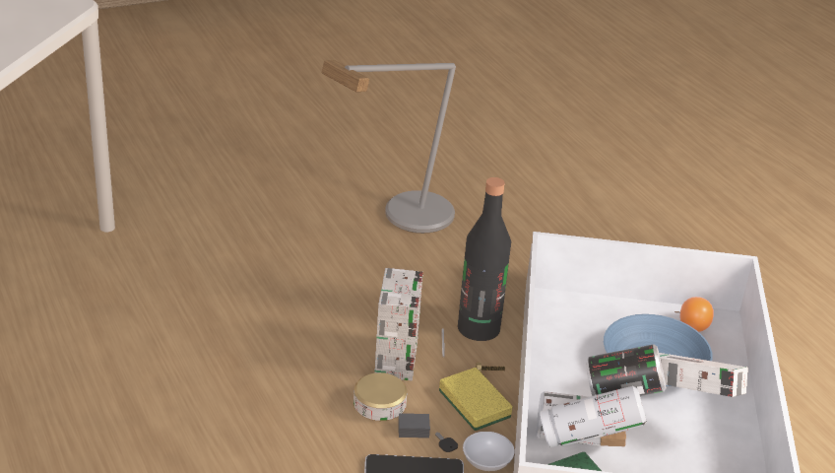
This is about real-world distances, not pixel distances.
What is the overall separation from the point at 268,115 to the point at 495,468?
3.878 ft

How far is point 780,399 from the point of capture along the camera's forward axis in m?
1.942

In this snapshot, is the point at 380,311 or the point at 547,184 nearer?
the point at 380,311

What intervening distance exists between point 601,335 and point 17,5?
1149 mm

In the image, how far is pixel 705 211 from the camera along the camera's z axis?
2.604 metres

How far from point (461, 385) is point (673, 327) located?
0.413 metres

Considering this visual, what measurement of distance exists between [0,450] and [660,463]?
1009 mm

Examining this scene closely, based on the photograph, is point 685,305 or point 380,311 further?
point 685,305

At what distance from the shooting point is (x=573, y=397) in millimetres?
1983

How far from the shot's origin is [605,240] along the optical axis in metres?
2.274

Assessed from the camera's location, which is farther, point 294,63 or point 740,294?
point 294,63

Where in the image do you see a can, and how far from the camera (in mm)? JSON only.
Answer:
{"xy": [380, 396], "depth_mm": 2018}

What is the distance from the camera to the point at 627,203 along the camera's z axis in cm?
261.1

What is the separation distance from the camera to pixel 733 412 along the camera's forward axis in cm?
208.8

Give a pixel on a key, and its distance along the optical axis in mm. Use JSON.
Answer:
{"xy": [446, 443], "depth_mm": 1983}

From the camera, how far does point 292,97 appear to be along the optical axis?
2.901 m

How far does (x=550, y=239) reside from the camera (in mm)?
2280

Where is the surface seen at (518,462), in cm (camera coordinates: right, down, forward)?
(14.4, 32.3, 181.8)

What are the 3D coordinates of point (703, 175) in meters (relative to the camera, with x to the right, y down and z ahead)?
(0.613, -0.130, 2.722)
